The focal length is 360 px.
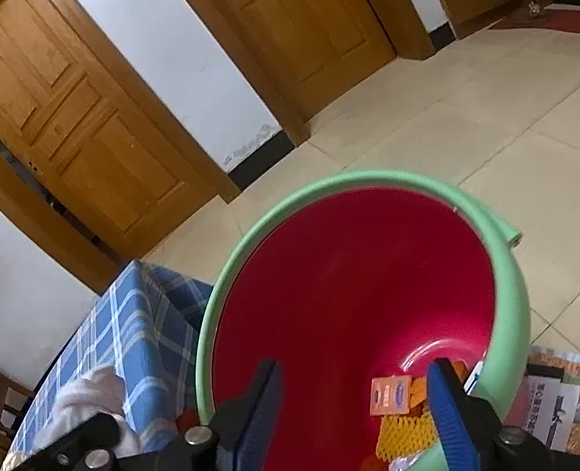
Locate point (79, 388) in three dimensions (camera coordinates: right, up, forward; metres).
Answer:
(-0.117, -0.076, 0.157)

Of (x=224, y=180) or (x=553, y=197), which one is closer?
(x=553, y=197)

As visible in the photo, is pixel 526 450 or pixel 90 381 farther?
pixel 90 381

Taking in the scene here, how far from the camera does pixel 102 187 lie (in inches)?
73.79

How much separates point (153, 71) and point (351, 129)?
3.157ft

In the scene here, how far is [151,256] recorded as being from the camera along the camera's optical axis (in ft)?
6.750

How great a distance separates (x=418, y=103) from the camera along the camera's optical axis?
4.745 ft

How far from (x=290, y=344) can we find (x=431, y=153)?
1.026 metres

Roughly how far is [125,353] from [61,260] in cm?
176.5

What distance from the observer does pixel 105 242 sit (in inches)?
80.87

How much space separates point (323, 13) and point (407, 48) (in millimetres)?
530

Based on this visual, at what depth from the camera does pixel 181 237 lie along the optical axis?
1.952m

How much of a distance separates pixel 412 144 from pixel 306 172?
495mm

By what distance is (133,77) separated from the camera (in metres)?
1.420

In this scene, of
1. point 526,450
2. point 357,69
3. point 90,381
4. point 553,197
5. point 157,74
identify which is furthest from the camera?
point 357,69

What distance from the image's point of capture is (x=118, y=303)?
0.389 metres

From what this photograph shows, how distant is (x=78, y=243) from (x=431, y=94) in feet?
6.494

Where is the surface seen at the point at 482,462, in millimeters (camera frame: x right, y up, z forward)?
(41, -50, 60)

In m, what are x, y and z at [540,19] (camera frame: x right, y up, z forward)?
(1.375, 1.359, 1.460)

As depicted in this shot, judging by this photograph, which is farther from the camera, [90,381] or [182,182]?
[182,182]

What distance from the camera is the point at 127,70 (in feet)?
4.570

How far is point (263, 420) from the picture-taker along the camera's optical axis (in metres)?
0.093

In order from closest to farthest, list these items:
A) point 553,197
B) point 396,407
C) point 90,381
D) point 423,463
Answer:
point 423,463
point 90,381
point 396,407
point 553,197
